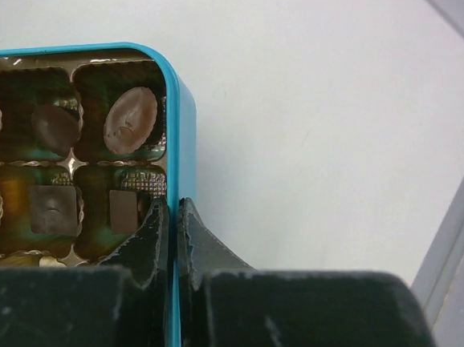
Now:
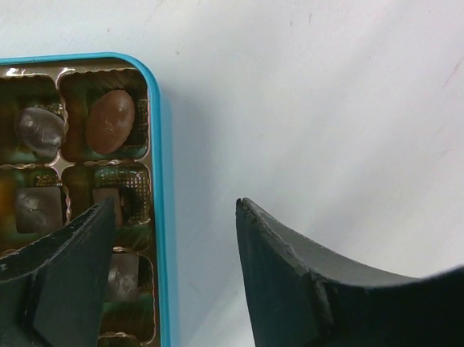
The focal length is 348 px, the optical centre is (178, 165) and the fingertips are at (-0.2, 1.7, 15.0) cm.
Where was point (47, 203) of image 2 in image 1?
[63, 203]
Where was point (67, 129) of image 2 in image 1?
[81, 126]
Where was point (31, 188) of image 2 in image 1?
[47, 186]
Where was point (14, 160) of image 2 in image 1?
[27, 157]
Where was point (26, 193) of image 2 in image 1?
[41, 191]
